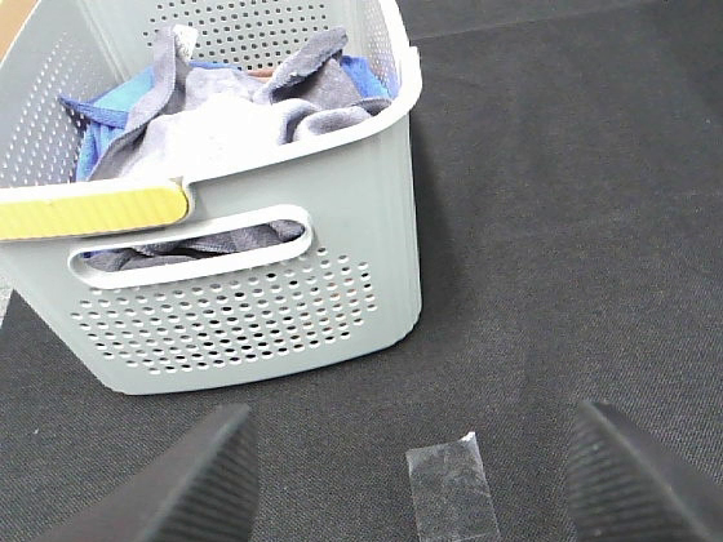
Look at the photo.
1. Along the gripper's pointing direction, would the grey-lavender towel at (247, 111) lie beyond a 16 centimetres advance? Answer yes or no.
yes
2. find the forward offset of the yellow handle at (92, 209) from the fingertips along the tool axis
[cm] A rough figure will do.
18 centimetres
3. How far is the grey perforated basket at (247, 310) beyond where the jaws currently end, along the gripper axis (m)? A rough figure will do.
0.24 metres
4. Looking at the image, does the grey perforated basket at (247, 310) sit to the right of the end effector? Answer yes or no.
no
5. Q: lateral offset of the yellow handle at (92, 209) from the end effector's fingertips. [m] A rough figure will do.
left 0.14 metres
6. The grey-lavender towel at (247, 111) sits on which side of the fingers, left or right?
left
